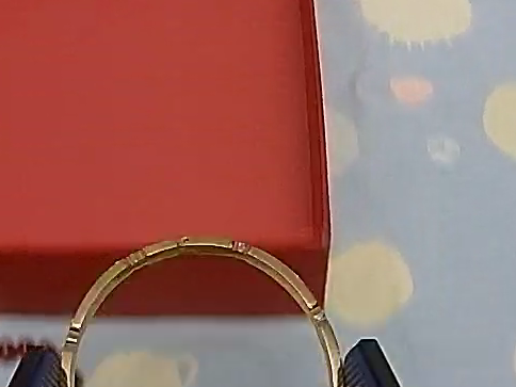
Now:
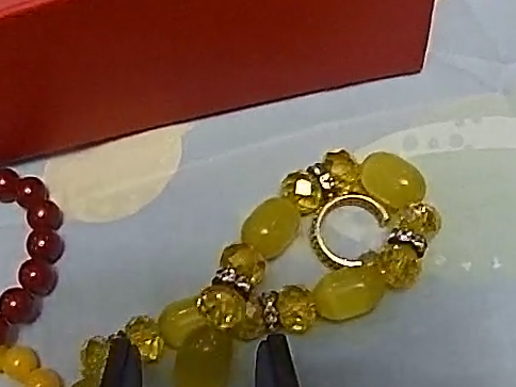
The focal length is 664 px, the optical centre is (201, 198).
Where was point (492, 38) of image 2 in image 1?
[418, 354]
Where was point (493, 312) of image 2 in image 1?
out of view
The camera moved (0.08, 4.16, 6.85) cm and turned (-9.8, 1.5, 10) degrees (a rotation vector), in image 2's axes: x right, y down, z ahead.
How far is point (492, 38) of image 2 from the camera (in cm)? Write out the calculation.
Match in image 1: (418, 354)
Lens distortion: too large to triangulate
Depth by eye ≈ 14.7 cm
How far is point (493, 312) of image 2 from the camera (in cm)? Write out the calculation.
Match in image 1: out of view, so can't triangulate
Depth by eye ≈ 12.2 cm
